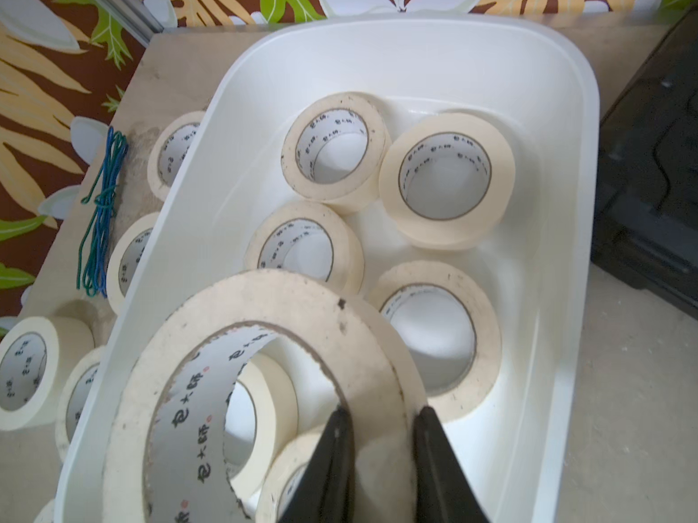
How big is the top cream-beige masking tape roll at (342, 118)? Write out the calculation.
Real size ~ 11.4 cm
Edge pixels: (323, 202), (347, 92)
Size in pixels = sqrt((347 - 323)**2 + (202 - 92)**2) = 113 px
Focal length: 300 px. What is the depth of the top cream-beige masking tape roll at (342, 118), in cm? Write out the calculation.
Depth = focal length * real size / size in pixels = 300 * 11.4 / 113 = 30.3 cm
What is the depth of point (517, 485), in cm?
17.9
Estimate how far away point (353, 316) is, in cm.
9.7
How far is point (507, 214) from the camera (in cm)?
27.3
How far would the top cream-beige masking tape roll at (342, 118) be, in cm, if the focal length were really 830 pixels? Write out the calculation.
Depth = focal length * real size / size in pixels = 830 * 11.4 / 113 = 83.7 cm
